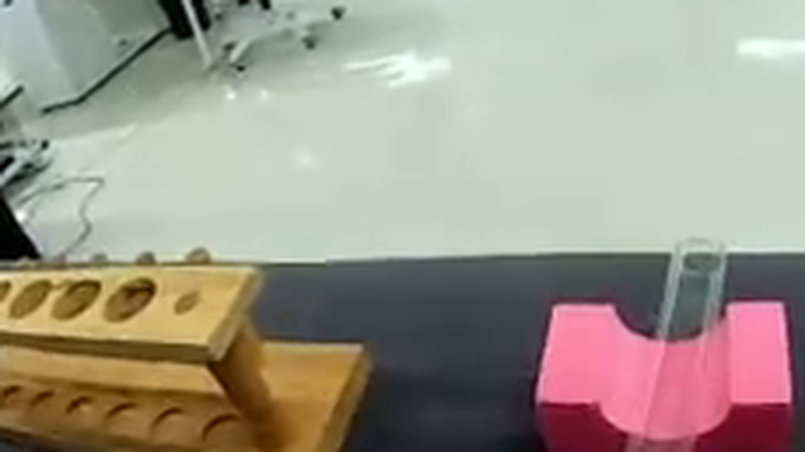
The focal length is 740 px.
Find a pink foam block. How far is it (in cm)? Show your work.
Location: (600, 369)
Endpoints: (537, 387), (792, 387)
Size in pixels = 792 - 537 = 255 px
Physical size ≈ 7.9 cm
Distance = focal length × physical size / size in pixels = 740 × 7.9 / 255 = 22.9 cm
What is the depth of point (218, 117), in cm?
260.4
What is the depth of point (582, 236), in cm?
164.5
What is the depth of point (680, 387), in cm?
23.2
